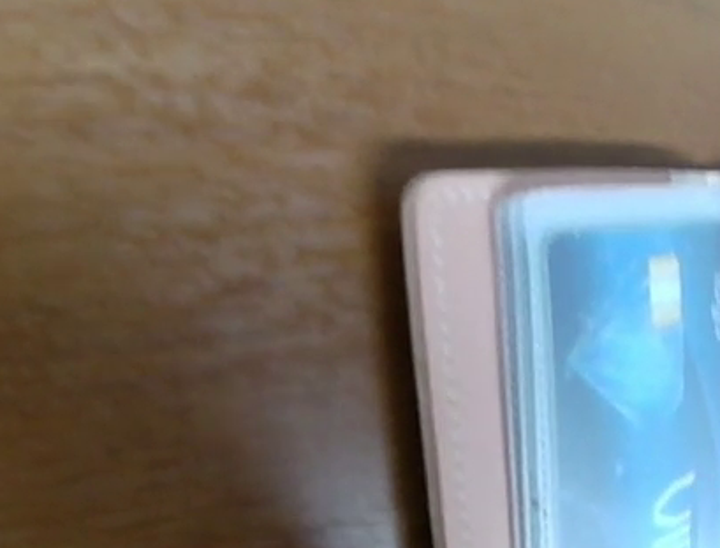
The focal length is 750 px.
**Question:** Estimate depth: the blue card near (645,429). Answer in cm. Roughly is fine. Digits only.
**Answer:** 11

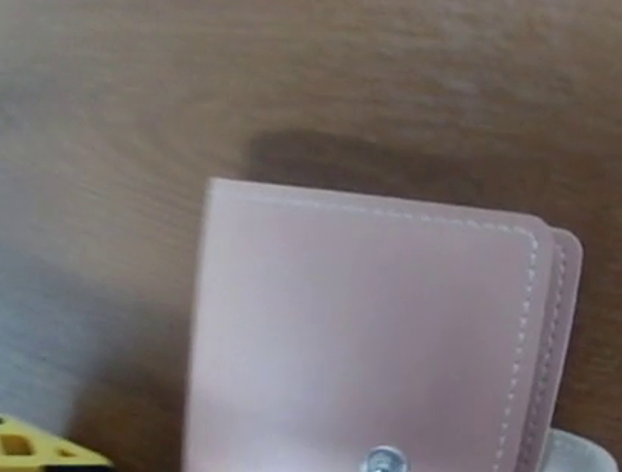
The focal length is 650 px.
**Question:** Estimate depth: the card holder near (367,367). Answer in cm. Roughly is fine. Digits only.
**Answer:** 13

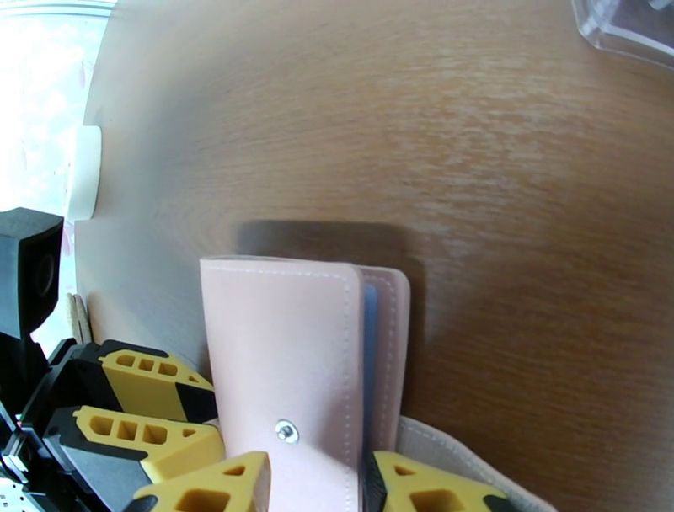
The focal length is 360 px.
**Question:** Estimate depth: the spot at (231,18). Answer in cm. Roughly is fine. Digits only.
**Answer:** 13

